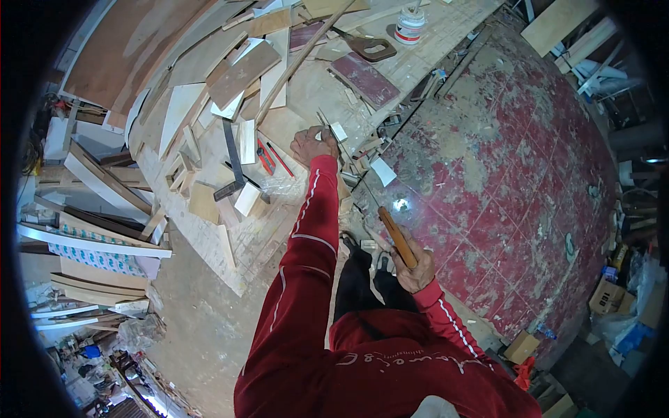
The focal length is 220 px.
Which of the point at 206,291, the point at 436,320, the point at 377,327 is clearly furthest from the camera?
the point at 206,291

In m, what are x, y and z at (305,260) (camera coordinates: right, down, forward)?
(-0.062, 0.066, 0.314)

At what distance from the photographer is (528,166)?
3.463 feet

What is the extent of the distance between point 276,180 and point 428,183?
853mm

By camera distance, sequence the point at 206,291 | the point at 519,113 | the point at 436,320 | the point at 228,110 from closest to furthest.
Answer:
the point at 436,320 → the point at 228,110 → the point at 519,113 → the point at 206,291

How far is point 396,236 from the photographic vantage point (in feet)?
1.305

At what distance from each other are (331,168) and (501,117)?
1328 mm

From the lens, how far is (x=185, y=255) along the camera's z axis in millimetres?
1446

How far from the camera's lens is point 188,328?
1.467 meters

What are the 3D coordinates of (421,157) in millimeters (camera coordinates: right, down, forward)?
(419, -327, 1107)

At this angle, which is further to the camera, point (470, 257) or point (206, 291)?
point (206, 291)

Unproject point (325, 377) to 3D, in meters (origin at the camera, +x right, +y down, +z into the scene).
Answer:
(-0.023, 0.177, 0.187)

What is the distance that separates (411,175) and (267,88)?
0.866m

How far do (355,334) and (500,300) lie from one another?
1313 mm

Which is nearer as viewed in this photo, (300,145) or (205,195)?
(300,145)

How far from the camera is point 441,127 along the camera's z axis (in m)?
1.079

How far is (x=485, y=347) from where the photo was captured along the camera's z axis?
4.064 feet

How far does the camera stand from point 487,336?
1222mm

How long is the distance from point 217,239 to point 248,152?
29.4 cm

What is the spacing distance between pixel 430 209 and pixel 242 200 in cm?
96.3

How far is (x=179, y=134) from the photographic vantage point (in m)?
0.552

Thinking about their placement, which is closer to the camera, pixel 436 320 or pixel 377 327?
pixel 436 320

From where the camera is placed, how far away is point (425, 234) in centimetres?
114.9
